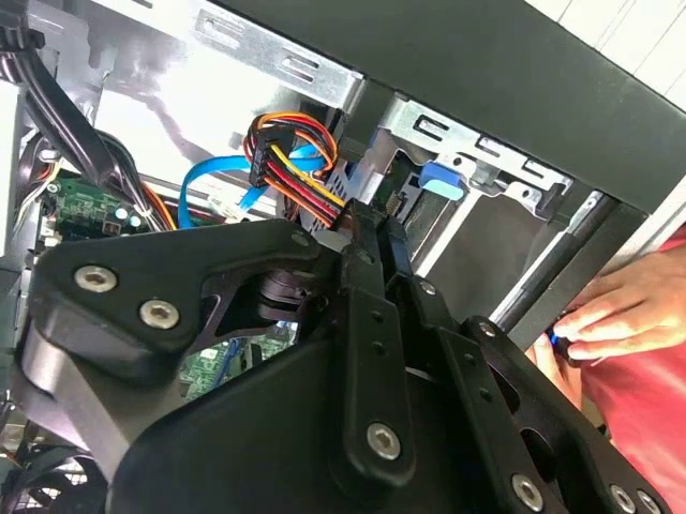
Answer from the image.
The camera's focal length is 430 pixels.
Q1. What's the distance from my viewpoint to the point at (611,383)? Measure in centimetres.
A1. 65.2 cm.

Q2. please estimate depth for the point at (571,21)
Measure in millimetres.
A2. Around 298 mm.

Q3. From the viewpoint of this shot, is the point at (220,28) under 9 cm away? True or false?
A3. False.

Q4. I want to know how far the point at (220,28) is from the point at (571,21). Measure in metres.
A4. Close to 0.290 m.

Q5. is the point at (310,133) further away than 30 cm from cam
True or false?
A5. False.

